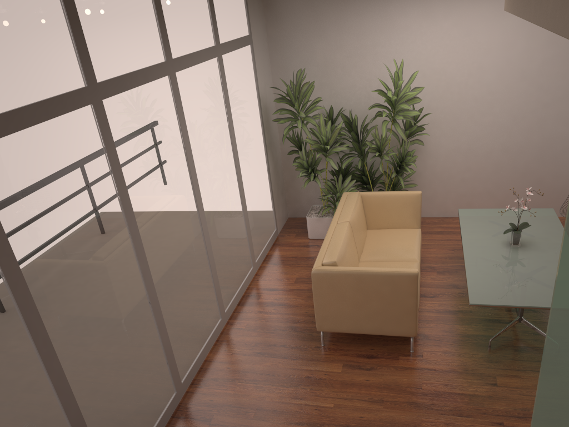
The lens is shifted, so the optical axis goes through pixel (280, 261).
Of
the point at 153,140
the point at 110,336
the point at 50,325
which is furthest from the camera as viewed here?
the point at 153,140

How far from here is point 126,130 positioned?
323cm

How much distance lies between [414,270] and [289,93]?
2.67 meters

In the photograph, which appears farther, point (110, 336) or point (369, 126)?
point (369, 126)

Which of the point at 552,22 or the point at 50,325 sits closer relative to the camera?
the point at 552,22

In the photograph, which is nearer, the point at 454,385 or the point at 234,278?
the point at 454,385

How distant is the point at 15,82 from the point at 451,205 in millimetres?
5378

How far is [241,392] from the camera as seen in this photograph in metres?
4.04

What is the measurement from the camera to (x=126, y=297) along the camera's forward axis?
10.7ft

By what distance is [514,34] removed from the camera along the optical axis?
5.32m

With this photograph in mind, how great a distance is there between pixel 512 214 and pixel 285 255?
2579mm

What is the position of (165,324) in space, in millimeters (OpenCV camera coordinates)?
(-886, 488, 3755)

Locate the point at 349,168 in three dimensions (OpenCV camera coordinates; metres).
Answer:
(0.88, -1.18, 6.25)

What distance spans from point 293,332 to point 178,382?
1222mm

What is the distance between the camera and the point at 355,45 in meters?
5.79

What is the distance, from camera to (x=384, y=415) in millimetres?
3647

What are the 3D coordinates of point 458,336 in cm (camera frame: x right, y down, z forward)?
(157, 66, 435)

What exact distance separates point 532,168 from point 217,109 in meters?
3.89

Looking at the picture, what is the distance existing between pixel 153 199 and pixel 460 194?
14.0 feet

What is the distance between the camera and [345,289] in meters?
4.08

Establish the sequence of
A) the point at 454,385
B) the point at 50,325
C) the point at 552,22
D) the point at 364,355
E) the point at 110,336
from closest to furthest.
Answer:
the point at 552,22 → the point at 50,325 → the point at 110,336 → the point at 454,385 → the point at 364,355

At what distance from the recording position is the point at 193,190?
4.18 meters

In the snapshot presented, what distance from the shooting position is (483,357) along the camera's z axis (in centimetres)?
407
